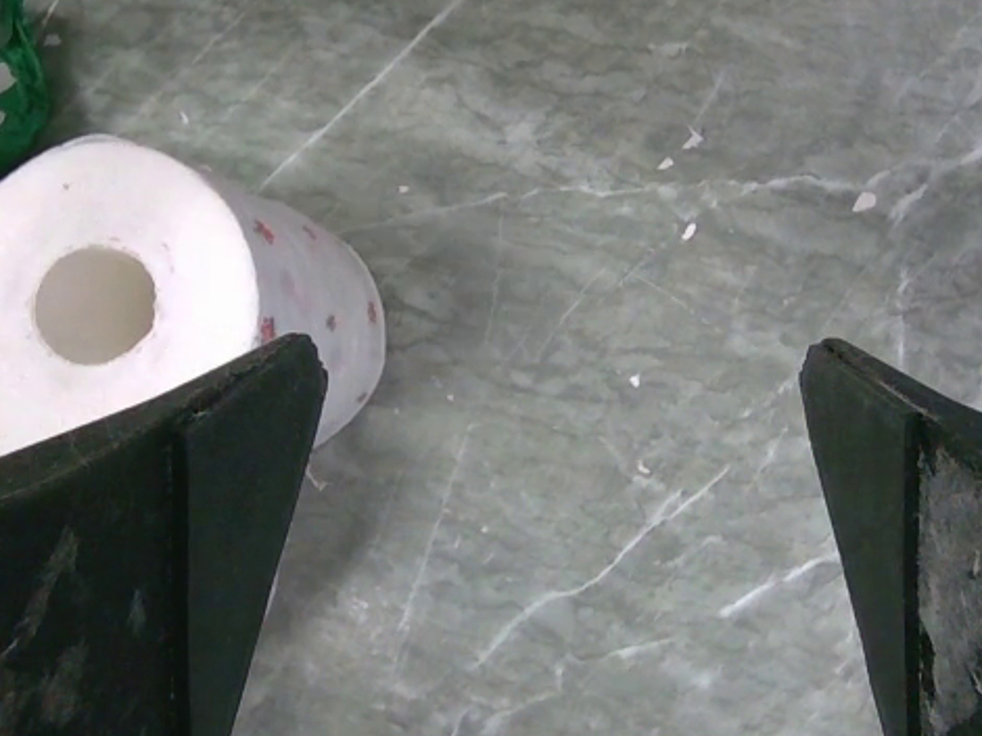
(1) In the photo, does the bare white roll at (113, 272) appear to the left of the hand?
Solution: yes
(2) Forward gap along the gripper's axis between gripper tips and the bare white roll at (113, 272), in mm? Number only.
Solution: 75
